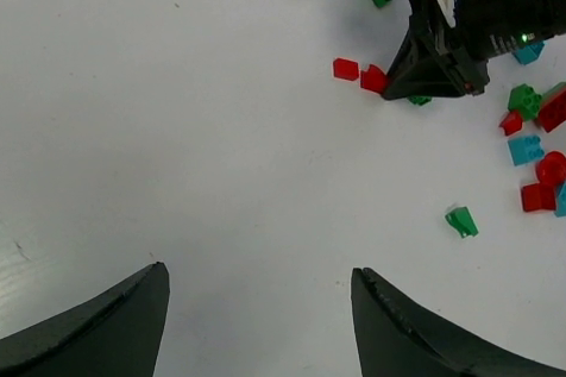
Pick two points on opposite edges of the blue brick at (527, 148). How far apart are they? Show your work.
True size ~ 3.5 cm
Opposite edges: (510, 153), (540, 145)
Size in pixels = sqrt((540 - 510)**2 + (153 - 145)**2) = 31 px
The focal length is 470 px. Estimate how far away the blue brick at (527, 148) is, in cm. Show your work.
Depth = focal length * true size / size in pixels = 470 * 3.5 / 31 = 53.1 cm
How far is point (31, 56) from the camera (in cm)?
32.0
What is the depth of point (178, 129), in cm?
36.3
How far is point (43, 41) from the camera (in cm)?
32.5
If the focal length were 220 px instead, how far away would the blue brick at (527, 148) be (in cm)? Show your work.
Depth = focal length * true size / size in pixels = 220 * 3.5 / 31 = 24.8 cm
